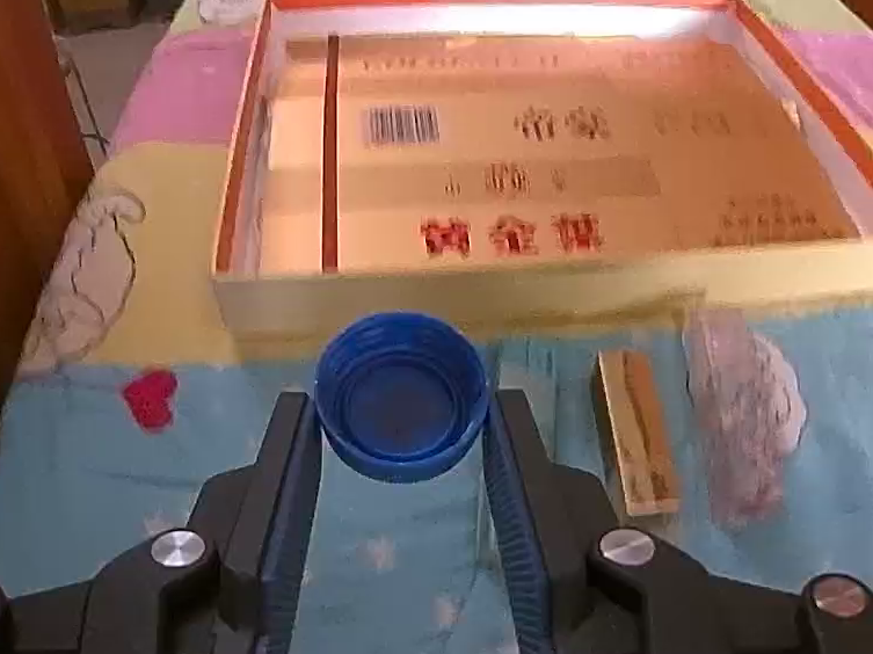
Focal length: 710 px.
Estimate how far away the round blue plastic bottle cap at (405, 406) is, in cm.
12.2
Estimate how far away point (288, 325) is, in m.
0.252
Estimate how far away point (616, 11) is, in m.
0.416
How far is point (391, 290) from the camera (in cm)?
24.2
